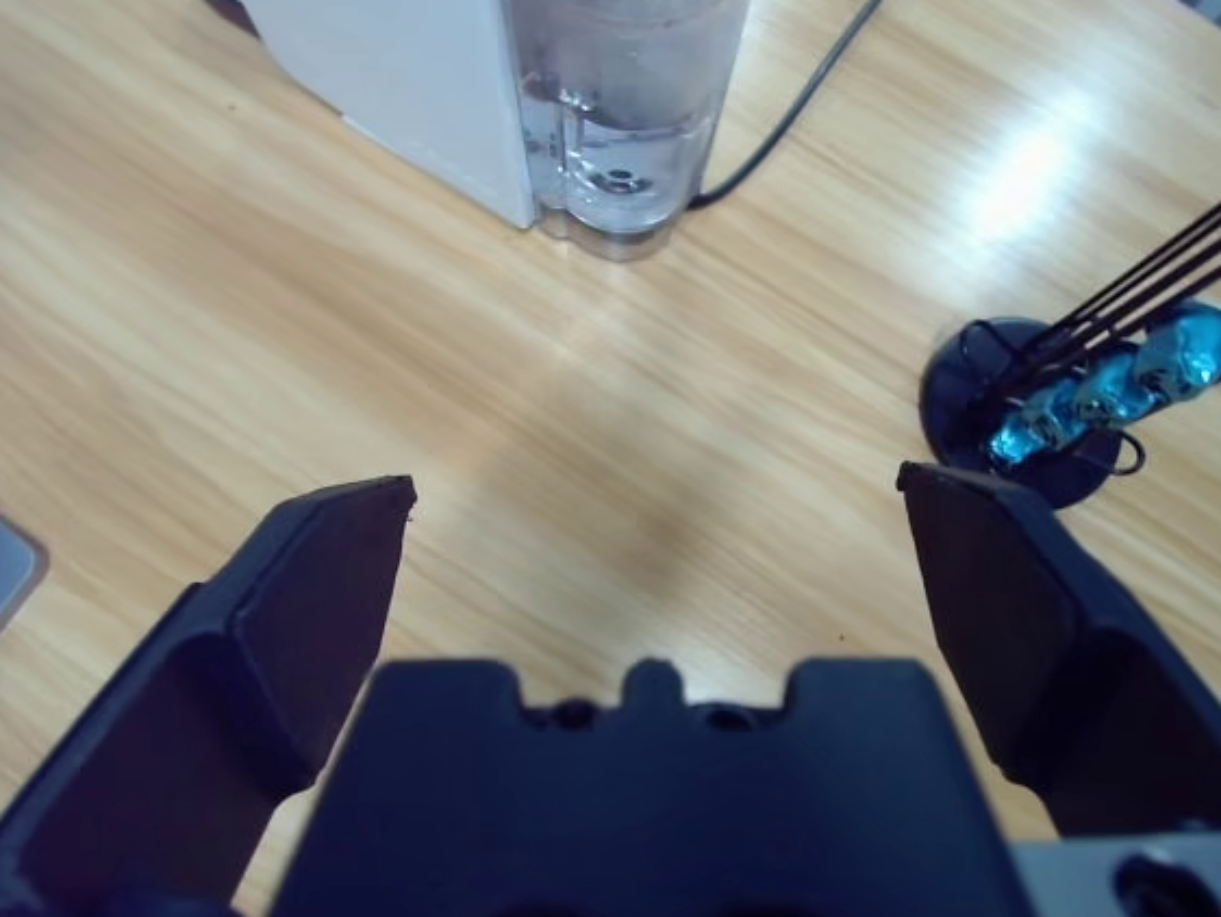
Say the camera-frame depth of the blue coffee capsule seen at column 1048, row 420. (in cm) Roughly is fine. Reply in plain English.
From where the picture was taken, the blue coffee capsule seen at column 1048, row 420 is about 29cm away.
